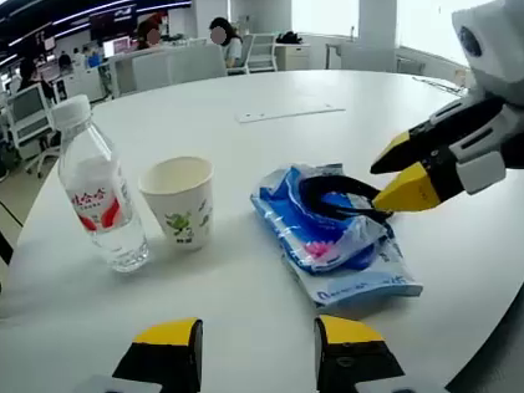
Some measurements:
Question: Judging by the image, how wide do you think the cup is?
Answer: 6.1cm

Question: Estimate the physical length of the cup from the picture.
Answer: 9.2cm

